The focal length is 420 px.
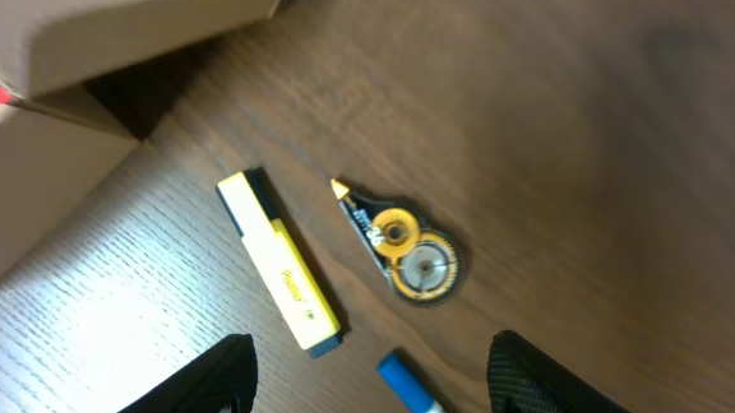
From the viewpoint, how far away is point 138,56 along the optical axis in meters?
0.180

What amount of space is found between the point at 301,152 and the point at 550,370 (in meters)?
0.204

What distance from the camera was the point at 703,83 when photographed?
267 mm

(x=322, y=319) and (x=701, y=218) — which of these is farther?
(x=701, y=218)

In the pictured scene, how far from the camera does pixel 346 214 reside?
0.832ft

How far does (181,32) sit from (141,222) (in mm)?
117

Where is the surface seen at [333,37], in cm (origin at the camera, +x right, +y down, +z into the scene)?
(-2.0, -10.3, 25.2)

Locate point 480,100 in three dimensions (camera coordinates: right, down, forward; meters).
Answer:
(0.070, -0.066, 0.258)

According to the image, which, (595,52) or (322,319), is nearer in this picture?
(322,319)

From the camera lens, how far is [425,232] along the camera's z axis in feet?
0.806

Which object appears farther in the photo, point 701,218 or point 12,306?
point 701,218

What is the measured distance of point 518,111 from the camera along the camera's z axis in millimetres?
260

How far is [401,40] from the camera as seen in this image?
25.5 centimetres

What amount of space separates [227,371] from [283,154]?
0.598ft

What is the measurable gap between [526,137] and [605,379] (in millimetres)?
166

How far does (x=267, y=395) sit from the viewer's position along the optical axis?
9.94 inches

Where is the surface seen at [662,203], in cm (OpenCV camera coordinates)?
(19.2, -0.2, 26.6)

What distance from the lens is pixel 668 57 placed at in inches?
10.44

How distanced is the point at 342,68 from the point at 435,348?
18.3 centimetres

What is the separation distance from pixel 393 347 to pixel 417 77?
16.8 cm

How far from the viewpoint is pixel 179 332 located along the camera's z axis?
0.816 feet
